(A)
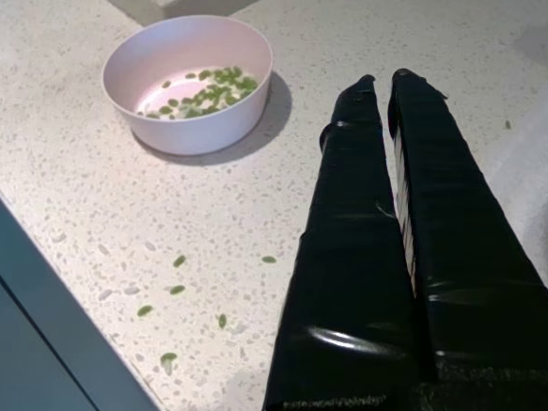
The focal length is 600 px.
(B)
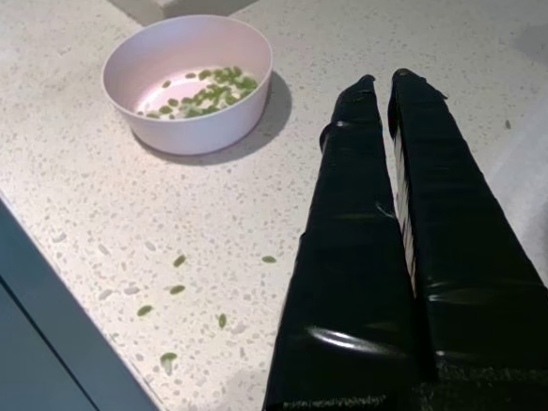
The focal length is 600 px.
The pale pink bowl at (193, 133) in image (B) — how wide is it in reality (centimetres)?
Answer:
Close to 11.6 cm.
